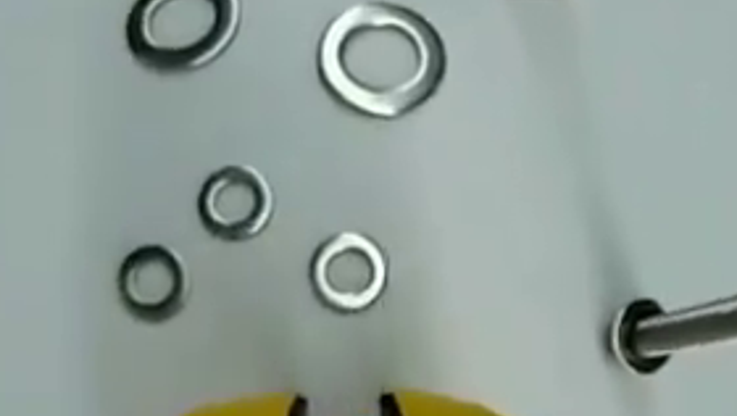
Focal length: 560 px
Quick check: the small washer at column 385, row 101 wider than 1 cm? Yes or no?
yes

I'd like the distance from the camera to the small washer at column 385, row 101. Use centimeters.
about 15.1 cm

